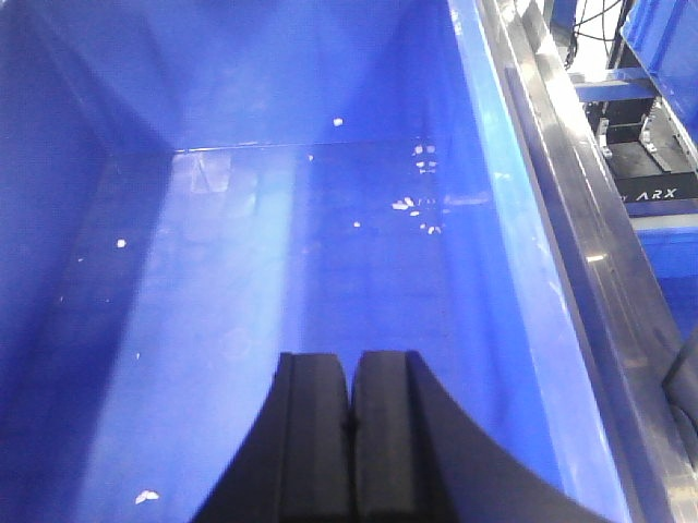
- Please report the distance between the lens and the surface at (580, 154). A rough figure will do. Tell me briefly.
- From the viewpoint of this photo, the surface at (580, 154) is 508 millimeters away.
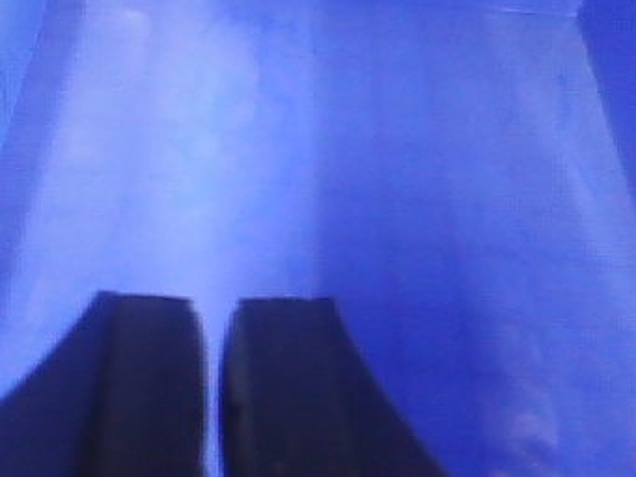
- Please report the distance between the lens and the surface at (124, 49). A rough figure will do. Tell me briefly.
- From the viewpoint of this photo, the surface at (124, 49) is 483 millimeters away.
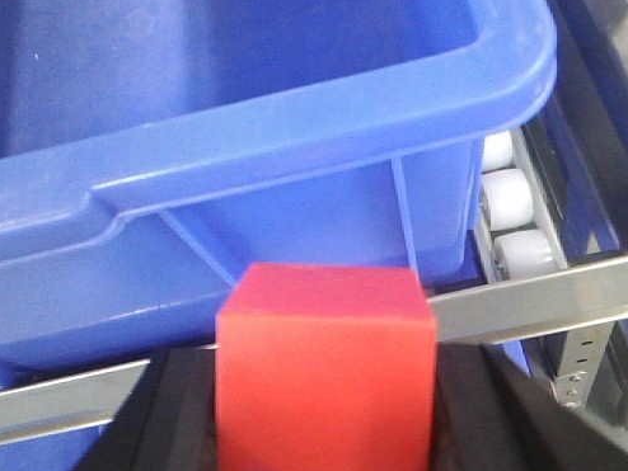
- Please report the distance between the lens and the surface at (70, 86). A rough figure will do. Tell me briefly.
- From the viewpoint of this photo, the surface at (70, 86) is 403 millimeters away.
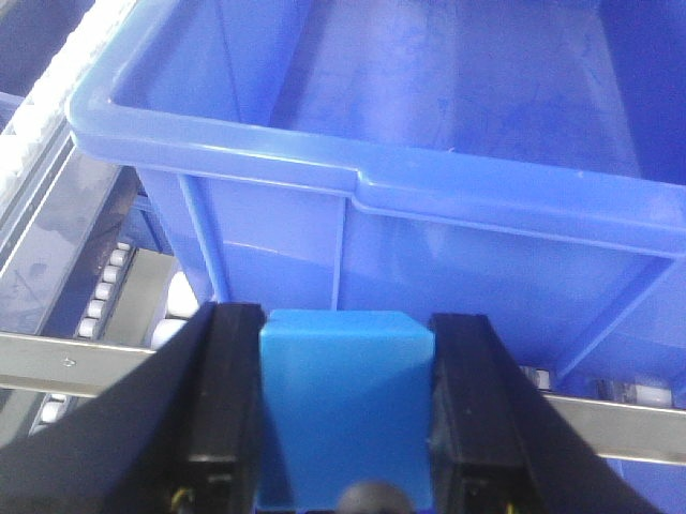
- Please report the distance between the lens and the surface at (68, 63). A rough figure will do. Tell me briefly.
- From the viewpoint of this photo, the surface at (68, 63) is 504 millimeters away.
